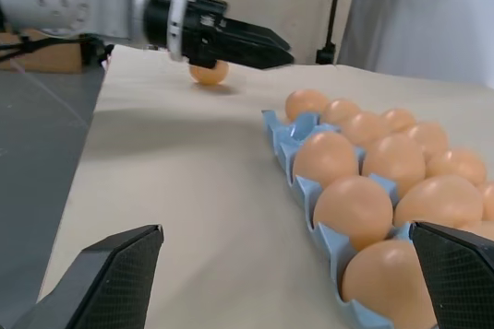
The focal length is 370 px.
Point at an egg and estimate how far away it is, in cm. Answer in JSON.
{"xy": [355, 206], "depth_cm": 17.6}
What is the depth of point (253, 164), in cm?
29.5
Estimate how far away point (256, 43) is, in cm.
30.8
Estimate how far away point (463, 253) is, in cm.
7.8
